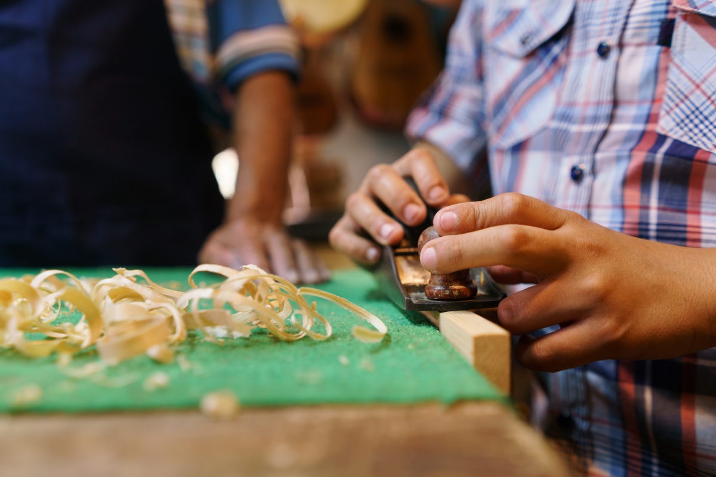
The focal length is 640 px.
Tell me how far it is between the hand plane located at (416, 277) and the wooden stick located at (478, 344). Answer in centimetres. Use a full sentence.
The distance separating the hand plane located at (416, 277) and the wooden stick located at (478, 344) is roughly 12.1 cm.
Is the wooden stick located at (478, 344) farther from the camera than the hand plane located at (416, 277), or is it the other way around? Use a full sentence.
Seen from the camera, of the wooden stick located at (478, 344) and the hand plane located at (416, 277) the further one is the hand plane.
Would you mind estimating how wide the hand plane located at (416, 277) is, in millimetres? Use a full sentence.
A grasp on the hand plane located at (416, 277) requires a jaw opening of about 65 mm.
